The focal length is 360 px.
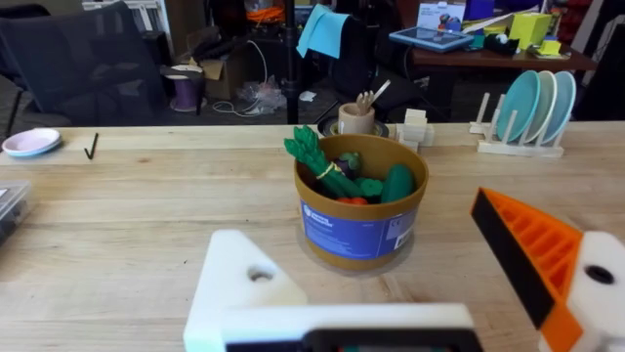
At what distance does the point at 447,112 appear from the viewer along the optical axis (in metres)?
1.598

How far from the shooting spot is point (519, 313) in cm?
33.3

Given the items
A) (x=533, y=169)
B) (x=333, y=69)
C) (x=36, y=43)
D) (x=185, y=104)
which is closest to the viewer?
(x=533, y=169)

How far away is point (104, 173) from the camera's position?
52.8 centimetres

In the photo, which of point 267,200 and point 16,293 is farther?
point 267,200

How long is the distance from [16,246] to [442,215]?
505mm

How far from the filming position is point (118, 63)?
4.362ft

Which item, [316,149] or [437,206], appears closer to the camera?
[316,149]

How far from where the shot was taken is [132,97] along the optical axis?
1374mm

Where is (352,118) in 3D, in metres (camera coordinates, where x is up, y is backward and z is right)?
(0.096, -0.562, 0.067)

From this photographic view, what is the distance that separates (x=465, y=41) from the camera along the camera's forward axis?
144.7 cm

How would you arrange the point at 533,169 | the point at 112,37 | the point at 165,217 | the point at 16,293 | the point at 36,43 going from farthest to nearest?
the point at 112,37 → the point at 36,43 → the point at 533,169 → the point at 165,217 → the point at 16,293

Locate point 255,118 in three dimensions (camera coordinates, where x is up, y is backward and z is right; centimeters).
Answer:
(45.7, -267.8, -41.0)

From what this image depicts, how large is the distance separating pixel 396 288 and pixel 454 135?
0.376 meters

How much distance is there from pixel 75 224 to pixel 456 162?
536 millimetres

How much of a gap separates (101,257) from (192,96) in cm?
200.3

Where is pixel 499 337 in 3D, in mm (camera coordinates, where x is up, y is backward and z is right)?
(-140, -314, 168)

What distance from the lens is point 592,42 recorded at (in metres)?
2.268

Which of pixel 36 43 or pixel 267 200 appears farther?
pixel 36 43

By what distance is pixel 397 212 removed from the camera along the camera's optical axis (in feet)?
1.063

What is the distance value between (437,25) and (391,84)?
42.8 cm

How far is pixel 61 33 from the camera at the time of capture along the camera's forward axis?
3.922 ft

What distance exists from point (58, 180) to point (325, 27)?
1464 millimetres
